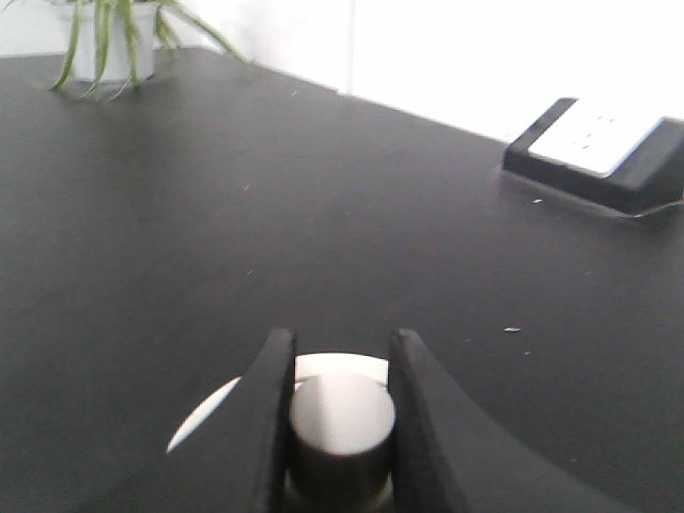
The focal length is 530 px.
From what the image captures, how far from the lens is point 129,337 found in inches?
11.80

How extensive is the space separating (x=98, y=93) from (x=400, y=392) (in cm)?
87.7

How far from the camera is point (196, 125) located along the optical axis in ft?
2.363

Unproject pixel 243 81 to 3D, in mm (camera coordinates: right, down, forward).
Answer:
(-187, -310, 1010)

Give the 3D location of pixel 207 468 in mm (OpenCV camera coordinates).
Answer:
(-17, 30, 69)

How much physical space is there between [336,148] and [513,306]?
0.361 m

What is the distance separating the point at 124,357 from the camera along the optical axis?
0.284 meters

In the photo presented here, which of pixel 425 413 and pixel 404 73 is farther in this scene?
pixel 404 73

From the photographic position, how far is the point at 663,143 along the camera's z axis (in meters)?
0.469

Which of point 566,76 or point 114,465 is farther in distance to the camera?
point 566,76

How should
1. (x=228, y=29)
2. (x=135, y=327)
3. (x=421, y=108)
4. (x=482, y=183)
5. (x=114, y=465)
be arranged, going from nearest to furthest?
(x=114, y=465) → (x=135, y=327) → (x=482, y=183) → (x=421, y=108) → (x=228, y=29)

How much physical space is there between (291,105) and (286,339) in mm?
763

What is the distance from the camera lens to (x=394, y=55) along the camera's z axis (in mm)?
813

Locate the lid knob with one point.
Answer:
(341, 428)

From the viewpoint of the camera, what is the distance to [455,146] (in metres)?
0.642

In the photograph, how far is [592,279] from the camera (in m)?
0.362

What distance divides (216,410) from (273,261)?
0.298m

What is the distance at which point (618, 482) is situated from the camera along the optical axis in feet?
0.704
